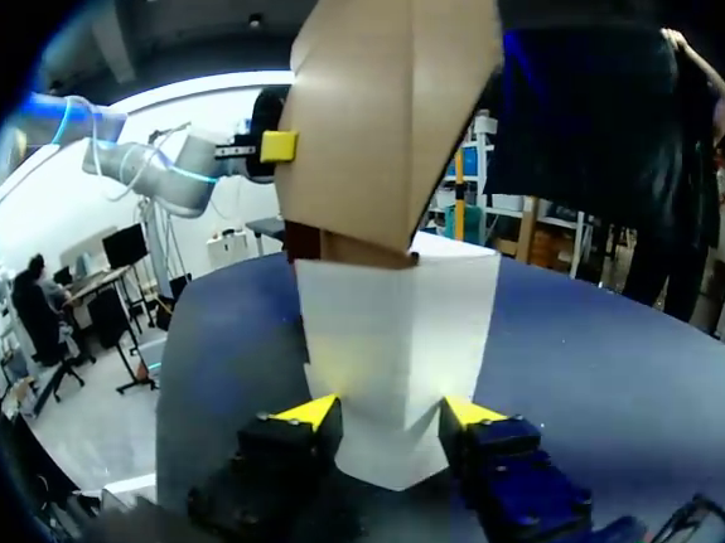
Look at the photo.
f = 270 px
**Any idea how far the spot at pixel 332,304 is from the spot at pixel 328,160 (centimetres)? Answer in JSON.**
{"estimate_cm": 6.7}

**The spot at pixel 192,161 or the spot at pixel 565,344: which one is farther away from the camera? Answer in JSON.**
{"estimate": "spot at pixel 192,161"}

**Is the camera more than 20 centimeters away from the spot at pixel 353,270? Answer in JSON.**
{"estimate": false}

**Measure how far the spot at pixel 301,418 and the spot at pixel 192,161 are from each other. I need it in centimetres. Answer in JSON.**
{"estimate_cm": 45.4}

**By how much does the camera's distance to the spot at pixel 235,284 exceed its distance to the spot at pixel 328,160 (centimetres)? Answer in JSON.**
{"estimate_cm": 41.5}

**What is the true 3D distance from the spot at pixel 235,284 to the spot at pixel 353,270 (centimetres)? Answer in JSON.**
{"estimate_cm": 52.6}

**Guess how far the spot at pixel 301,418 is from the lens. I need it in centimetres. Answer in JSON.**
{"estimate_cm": 8.3}

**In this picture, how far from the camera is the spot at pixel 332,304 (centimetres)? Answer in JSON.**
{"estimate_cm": 9.9}

